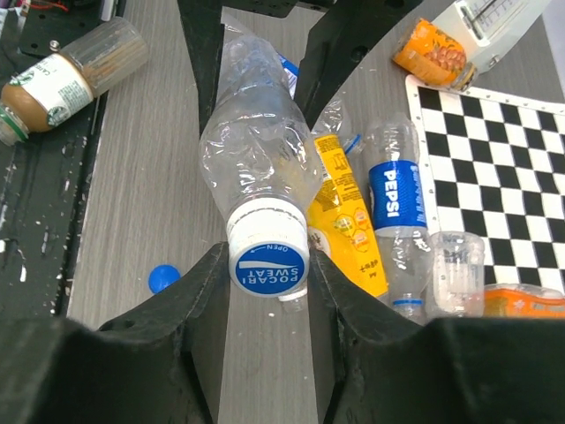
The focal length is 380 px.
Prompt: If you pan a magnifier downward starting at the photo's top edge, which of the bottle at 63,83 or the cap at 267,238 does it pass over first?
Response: the bottle

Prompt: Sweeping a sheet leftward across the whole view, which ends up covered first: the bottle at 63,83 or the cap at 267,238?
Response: the cap

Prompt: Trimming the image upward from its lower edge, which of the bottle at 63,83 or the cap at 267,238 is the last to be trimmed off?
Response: the bottle

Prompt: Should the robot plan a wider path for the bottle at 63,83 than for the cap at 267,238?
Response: yes

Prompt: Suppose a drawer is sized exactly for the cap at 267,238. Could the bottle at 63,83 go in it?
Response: no

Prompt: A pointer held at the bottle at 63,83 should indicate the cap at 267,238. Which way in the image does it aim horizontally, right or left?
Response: right

